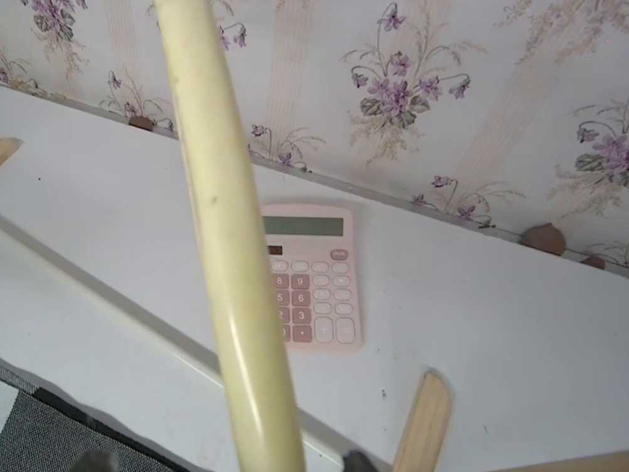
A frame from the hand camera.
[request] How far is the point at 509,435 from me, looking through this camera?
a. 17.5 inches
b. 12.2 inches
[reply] a
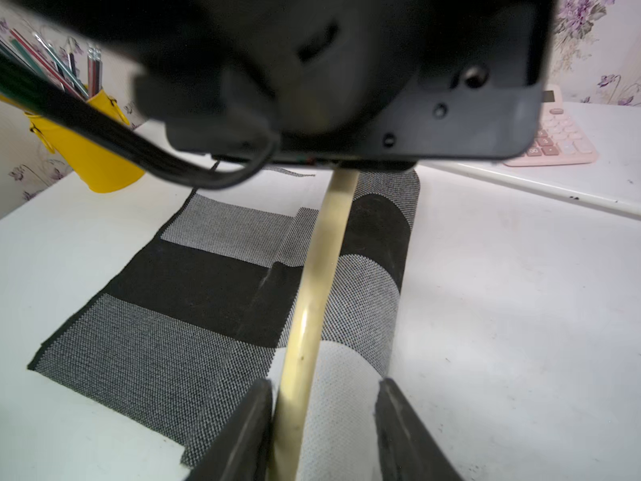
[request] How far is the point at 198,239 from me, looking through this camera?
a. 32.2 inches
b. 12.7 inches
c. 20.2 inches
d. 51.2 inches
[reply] b
